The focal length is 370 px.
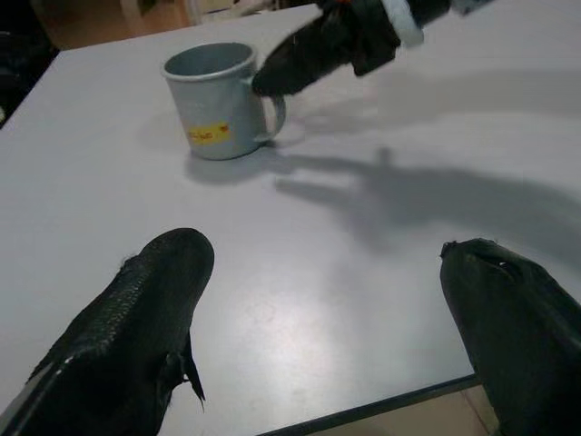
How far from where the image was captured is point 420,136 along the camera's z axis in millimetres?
327

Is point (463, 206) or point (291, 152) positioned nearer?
point (463, 206)

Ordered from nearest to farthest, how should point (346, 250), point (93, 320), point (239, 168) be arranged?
point (93, 320), point (346, 250), point (239, 168)

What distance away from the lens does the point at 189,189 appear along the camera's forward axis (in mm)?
309

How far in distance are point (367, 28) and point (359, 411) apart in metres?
0.210

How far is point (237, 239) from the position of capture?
271mm

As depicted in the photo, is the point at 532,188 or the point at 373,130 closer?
the point at 532,188

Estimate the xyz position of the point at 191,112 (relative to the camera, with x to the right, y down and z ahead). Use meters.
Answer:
(-0.087, -0.089, 0.307)

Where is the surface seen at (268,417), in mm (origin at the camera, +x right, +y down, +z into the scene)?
(-13, 100, 186)

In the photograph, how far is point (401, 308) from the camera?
0.217 metres

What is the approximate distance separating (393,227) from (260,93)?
0.147 m

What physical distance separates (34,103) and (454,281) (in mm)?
556

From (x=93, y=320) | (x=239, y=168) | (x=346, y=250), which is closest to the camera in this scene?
(x=93, y=320)

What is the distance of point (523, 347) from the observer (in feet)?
0.223

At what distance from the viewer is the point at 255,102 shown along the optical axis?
31.8cm

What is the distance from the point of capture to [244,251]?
263 millimetres

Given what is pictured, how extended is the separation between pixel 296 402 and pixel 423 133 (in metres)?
0.248

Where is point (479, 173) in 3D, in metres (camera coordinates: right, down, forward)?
(0.144, -0.035, 0.286)

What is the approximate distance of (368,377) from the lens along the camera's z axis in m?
0.192

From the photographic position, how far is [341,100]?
380 millimetres

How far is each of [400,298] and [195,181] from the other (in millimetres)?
193

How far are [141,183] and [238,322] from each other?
0.167 metres
